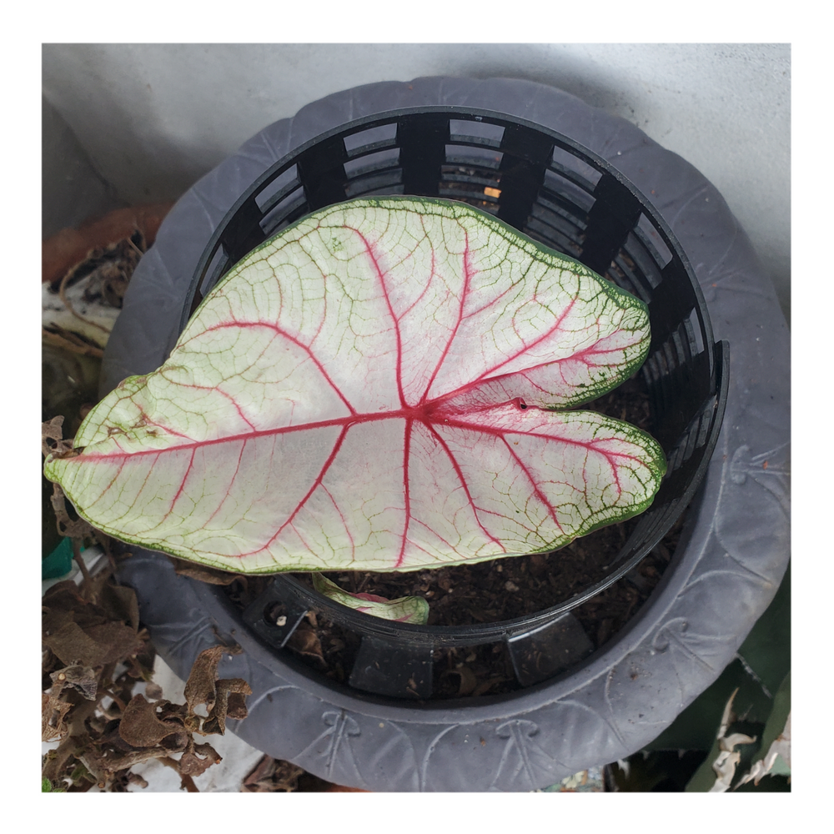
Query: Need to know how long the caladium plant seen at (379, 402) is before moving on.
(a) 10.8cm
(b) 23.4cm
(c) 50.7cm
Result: (b) 23.4cm
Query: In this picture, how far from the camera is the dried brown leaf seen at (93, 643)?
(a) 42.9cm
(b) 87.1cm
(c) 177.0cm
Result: (a) 42.9cm
